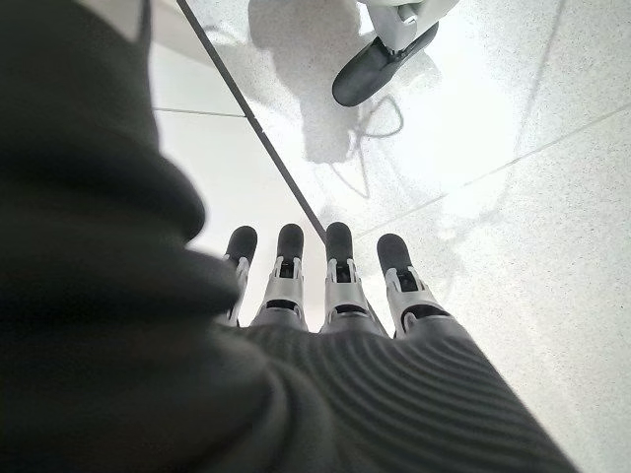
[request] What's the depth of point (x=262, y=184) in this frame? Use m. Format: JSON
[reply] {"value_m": 0.444}
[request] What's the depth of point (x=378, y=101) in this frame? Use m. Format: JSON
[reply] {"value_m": 0.517}
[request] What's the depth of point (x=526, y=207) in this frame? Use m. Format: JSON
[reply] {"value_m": 0.494}
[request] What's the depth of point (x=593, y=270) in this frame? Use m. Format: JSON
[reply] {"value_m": 0.492}
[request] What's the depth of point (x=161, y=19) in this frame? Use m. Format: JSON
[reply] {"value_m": 0.412}
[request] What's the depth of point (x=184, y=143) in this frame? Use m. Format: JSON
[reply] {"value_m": 0.330}
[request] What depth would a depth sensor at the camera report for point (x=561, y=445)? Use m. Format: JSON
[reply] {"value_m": 0.602}
